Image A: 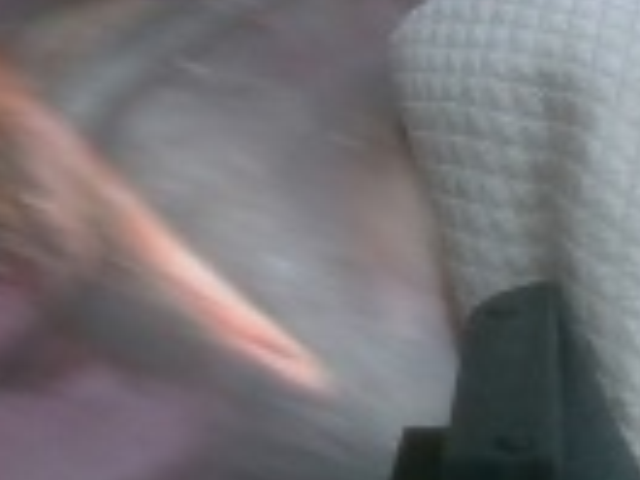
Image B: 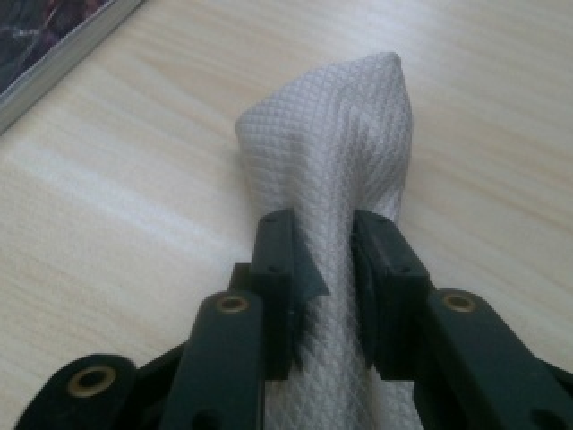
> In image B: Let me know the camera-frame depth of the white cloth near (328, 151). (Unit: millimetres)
~93 mm
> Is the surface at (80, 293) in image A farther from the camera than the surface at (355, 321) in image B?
yes
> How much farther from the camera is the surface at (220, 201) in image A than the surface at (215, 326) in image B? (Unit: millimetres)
70 mm
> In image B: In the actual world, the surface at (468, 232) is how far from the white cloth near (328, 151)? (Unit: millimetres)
~72 mm
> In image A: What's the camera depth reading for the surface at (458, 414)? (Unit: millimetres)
~74 mm
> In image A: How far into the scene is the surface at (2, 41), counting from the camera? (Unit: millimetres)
~146 mm
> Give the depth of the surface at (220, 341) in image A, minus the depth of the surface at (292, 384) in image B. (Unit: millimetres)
43 mm
